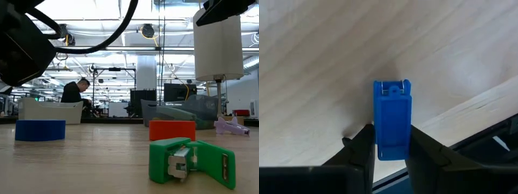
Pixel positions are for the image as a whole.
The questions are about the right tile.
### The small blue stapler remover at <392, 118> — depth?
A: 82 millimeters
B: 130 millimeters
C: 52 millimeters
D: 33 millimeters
A: 82 millimeters

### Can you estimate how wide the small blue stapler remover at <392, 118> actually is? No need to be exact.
17 millimeters

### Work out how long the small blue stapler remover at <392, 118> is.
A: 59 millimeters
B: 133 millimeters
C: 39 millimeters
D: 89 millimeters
C: 39 millimeters

